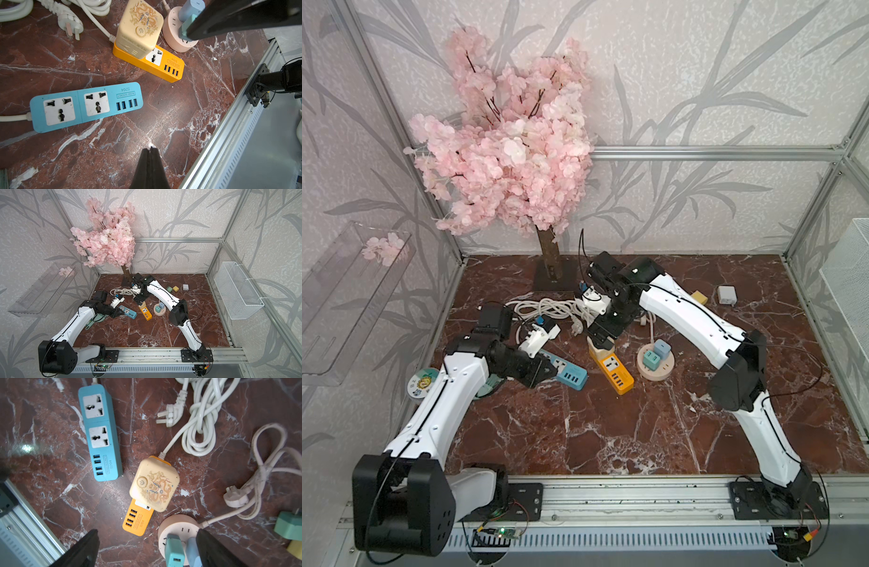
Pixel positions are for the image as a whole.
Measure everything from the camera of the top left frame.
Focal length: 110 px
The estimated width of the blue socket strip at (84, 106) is 0.048 m.
